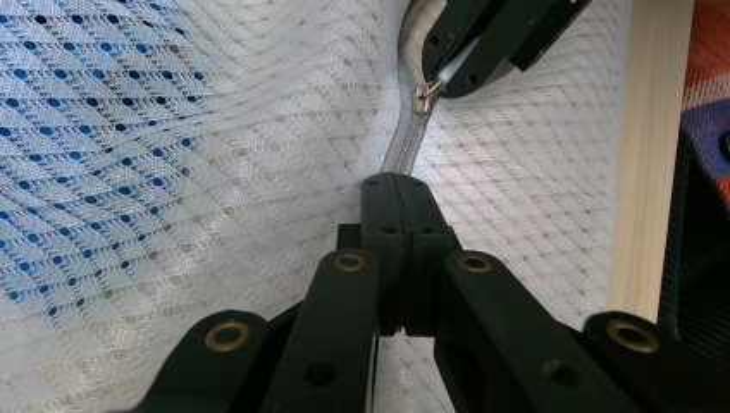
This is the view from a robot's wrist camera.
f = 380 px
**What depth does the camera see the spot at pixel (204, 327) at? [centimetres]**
6.1

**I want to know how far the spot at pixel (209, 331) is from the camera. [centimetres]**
6.0

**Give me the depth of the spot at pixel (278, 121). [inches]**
4.2

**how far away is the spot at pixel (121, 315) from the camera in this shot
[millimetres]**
95

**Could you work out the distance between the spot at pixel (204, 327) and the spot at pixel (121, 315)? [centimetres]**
5.0

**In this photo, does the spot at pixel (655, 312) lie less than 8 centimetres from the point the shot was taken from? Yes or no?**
No

